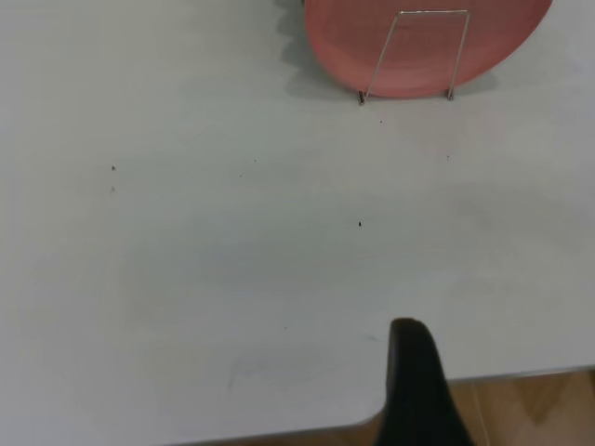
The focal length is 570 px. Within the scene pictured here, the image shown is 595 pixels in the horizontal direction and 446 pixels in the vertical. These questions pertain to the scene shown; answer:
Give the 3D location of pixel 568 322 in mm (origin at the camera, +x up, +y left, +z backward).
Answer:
(-67, -191, -415)

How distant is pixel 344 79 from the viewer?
1.550ft

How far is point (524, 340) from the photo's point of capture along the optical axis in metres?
0.409

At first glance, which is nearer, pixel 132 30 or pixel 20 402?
pixel 20 402

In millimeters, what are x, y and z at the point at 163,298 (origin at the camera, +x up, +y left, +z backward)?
(-50, 102, -415)

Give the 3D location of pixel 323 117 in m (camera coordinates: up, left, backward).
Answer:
(0.096, -0.016, -0.486)

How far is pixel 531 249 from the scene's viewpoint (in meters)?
0.439

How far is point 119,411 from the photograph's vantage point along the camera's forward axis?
0.382 metres

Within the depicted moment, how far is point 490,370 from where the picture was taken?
399mm

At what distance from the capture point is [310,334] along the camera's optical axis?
15.98 inches

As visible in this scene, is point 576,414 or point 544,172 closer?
point 576,414

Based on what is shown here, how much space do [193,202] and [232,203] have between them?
31mm

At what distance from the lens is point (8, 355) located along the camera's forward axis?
39.6 cm

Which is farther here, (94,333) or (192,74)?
(192,74)

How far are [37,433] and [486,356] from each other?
306 millimetres

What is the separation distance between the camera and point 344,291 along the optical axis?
42.0 centimetres

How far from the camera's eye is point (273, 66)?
1.665 ft

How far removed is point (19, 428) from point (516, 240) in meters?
0.376

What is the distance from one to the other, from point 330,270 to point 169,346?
0.128m

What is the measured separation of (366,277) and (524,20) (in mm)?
226

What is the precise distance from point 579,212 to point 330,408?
0.822ft
